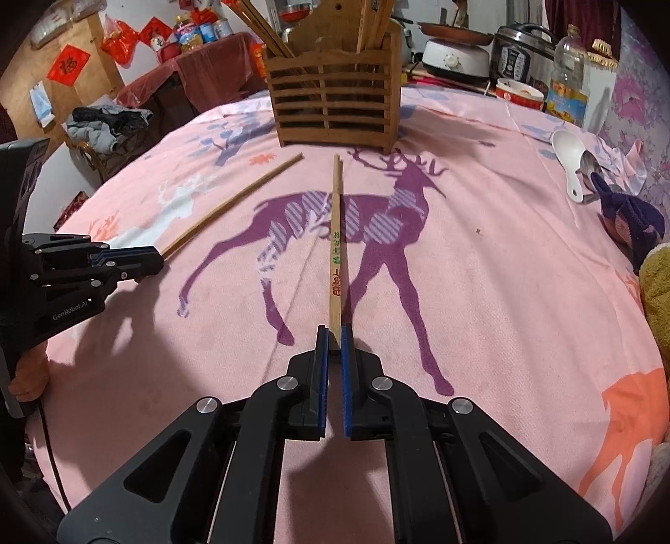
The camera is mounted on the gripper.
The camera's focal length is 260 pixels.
What's the z-distance of the printed chopstick at pixel [336, 234] from the camera in metres?
Answer:
The printed chopstick at pixel [336, 234] sits about 0.172 metres away.
What's the z-distance of the slatted wooden utensil holder at pixel [335, 101] from the camera in metres?
Answer:
The slatted wooden utensil holder at pixel [335, 101] sits about 0.235 metres away.
What's the z-distance of the point at [380, 185] from the camera in metres?
Answer:
The point at [380, 185] sits about 0.212 metres away.
What's the z-distance of the point at [331, 482] from the camera in metres?
Answer:
The point at [331, 482] sits about 0.082 metres away.
